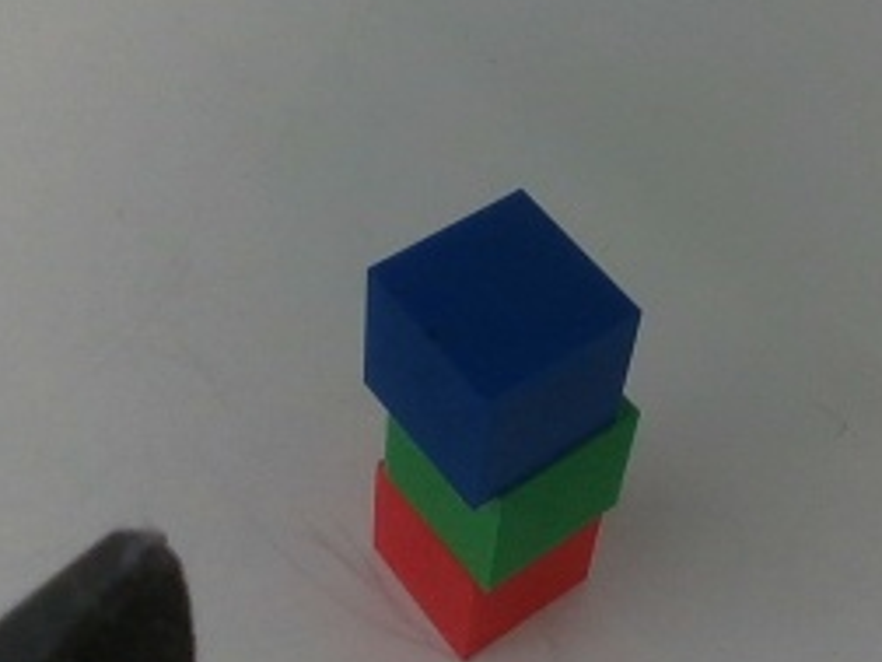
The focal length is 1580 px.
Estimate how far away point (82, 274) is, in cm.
55.8
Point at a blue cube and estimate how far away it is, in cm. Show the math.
Location: (498, 320)
Edge pixels: (417, 244), (580, 440)
Apparent span = √((580 - 417)² + (440 - 244)²) = 255 px
Actual span ≈ 6.8 cm
Depth = focal length × actual span / apparent span = 1580 × 6.8 / 255 = 42.1 cm
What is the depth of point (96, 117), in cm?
60.9
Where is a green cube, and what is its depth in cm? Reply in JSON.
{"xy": [498, 534], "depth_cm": 42.2}
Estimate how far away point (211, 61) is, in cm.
63.7
